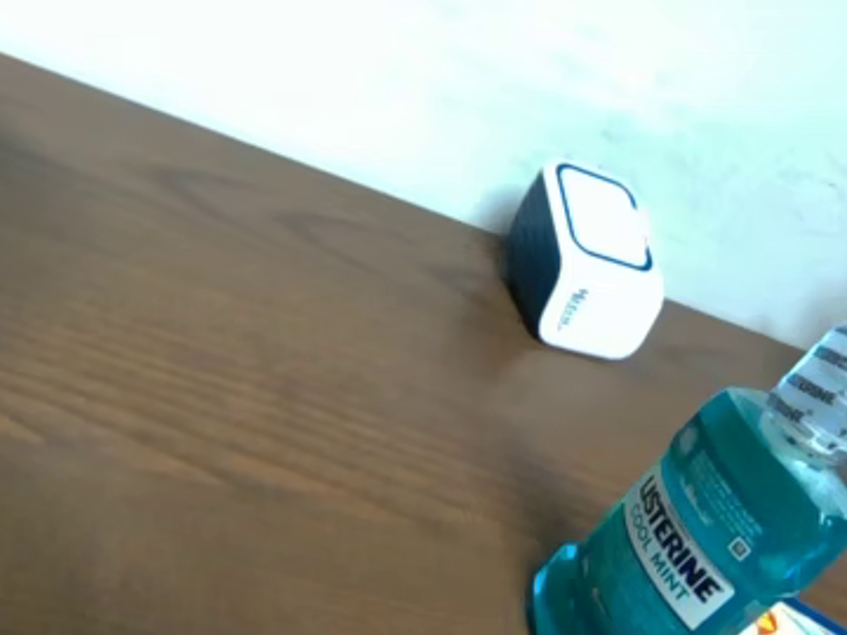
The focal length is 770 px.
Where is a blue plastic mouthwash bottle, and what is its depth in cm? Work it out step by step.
Position in the image: (732, 523)
Opposite edges: (667, 452), (804, 588)
Size in pixels = sqrt((804 - 667)**2 + (588 - 452)**2) = 193 px
Real size ~ 6.1 cm
Distance = focal length * real size / size in pixels = 770 * 6.1 / 193 = 24.3 cm
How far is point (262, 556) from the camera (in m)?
0.300
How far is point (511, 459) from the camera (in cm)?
41.4
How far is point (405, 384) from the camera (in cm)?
42.5
